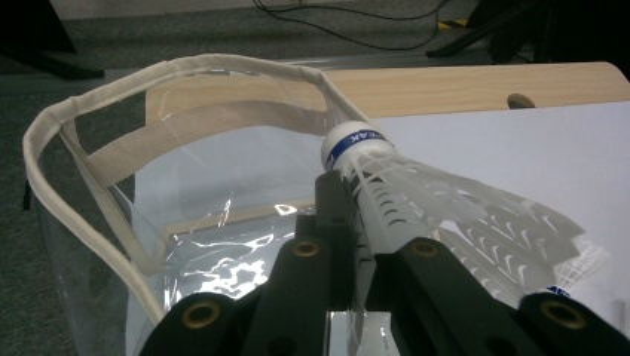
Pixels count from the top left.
| the spot at 79,111 observed depth (cm) | 22.6 |
| measured depth of the spot at 98,101 (cm) | 23.3 |
| the spot at 266,189 camera distance (cm) | 35.3 |
| camera depth of the spot at 98,63 (cm) | 116.5 |
| the spot at 473,174 camera distance (cm) | 40.8 |
